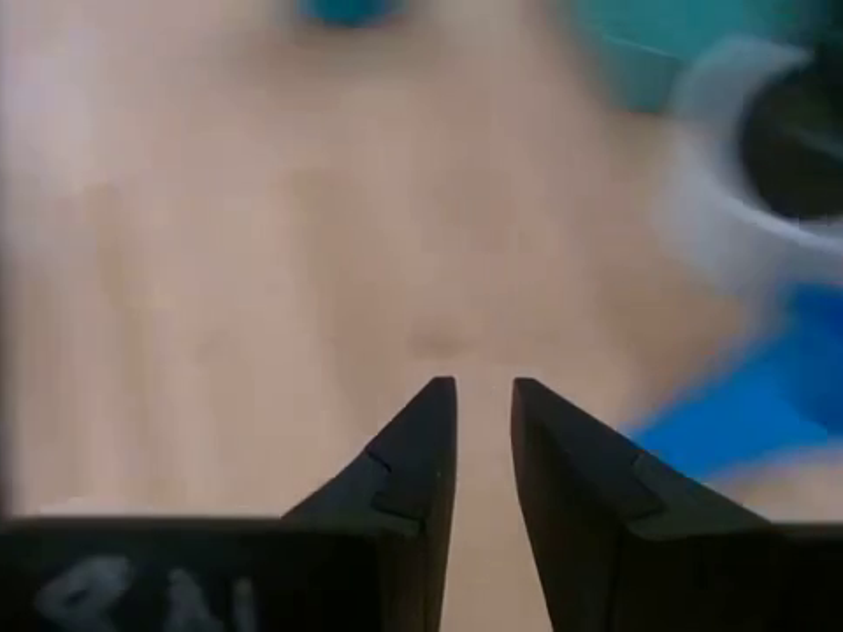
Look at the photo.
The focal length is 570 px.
Is the gripper currently to the right of the light blue cup at <842, 378>, so that it must move left? Answer: Nope.
Would the light blue cup at <842, 378> remain out ahead of the end effector after it moves 70 mm forward? Answer: Yep.
